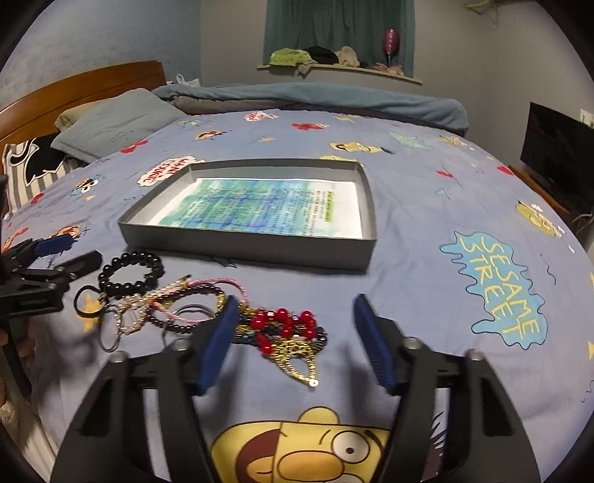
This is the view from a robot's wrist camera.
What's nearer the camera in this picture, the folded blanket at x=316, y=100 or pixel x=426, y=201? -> pixel x=426, y=201
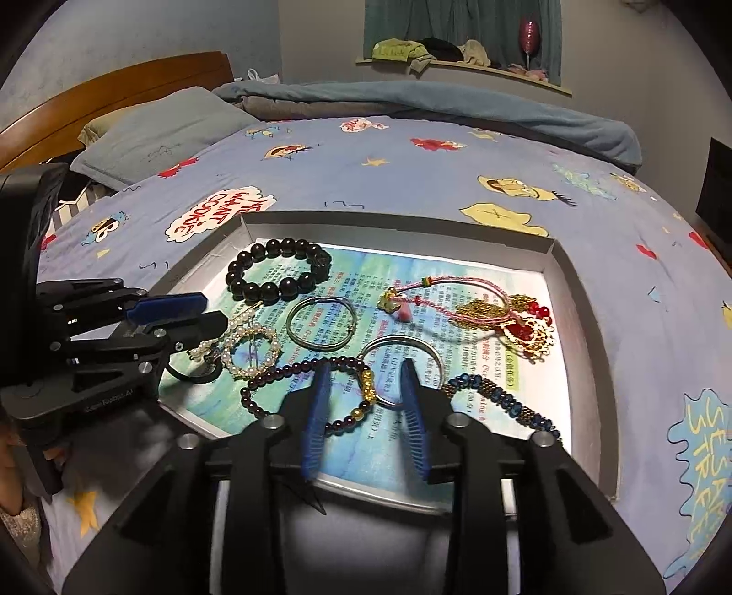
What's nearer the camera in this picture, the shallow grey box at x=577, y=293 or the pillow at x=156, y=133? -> the shallow grey box
